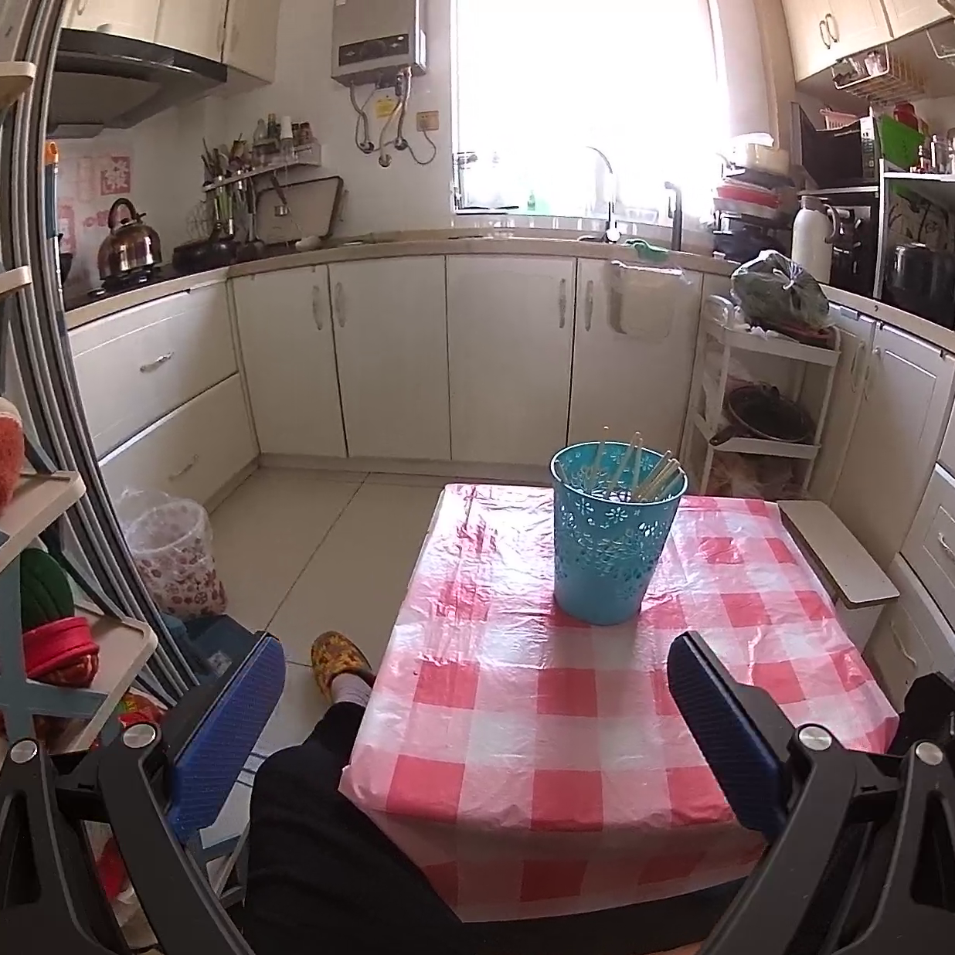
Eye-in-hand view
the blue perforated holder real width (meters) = 0.113
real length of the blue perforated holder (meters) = 0.193
